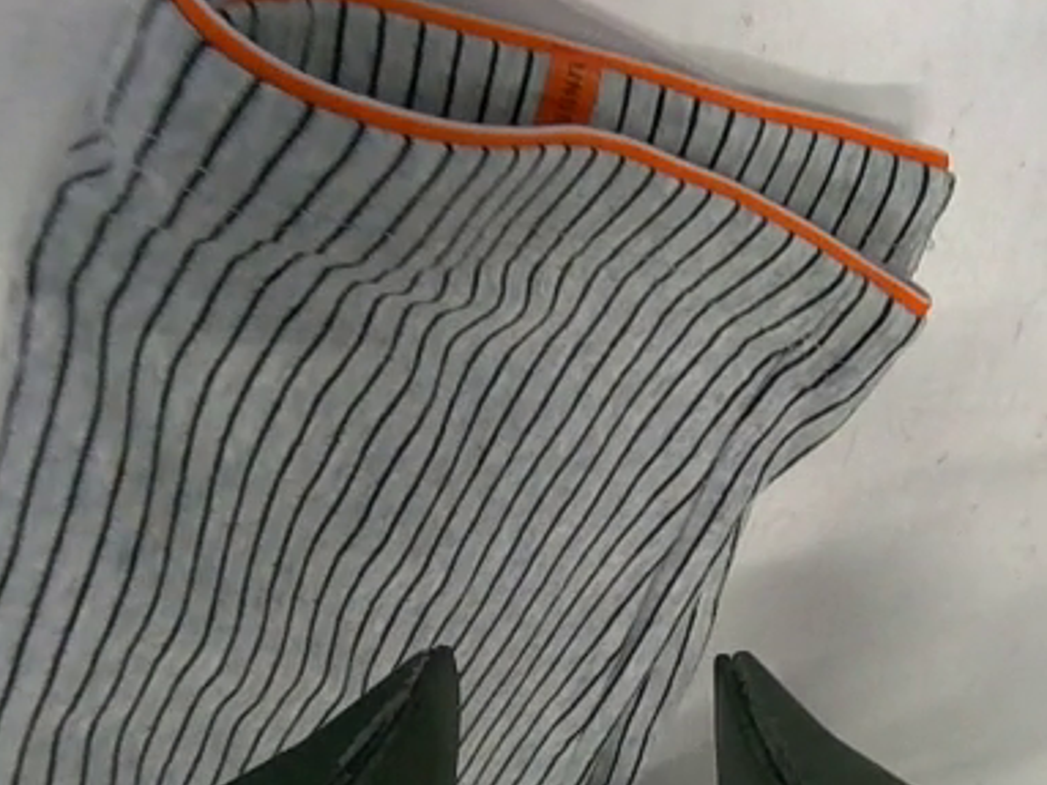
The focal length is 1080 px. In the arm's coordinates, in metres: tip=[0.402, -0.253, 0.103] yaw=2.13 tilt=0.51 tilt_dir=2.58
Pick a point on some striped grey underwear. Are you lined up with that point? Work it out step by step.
Striped grey underwear: pixel (433, 321)
Going straight down, the gripper lands at: (416, 402)
Offset right in the image ≈ 0.004 m
Offset up in the image ≈ 0.016 m
Image right, in the arm's axes = (cos(yaw), sin(yaw)) = (cos(2.13), sin(2.13)) = (-0.531, 0.848)
Image up, in the arm's axes = (-sin(yaw), cos(yaw)) = (-0.848, -0.531)
Move = offset right * image right + offset up * image up = 0.004 * (-0.531, 0.848) + 0.016 * (-0.848, -0.531) = (-0.016, -0.005) m
New position = tip + move = (0.402, -0.253) + (-0.016, -0.005) = (0.386, -0.258) m
Length of the move = sqrt((-0.016)^2 + (-0.005)^2) = 0.017 m
Lined up (within 0.02 m)? 0.017 < 0.02, so yes
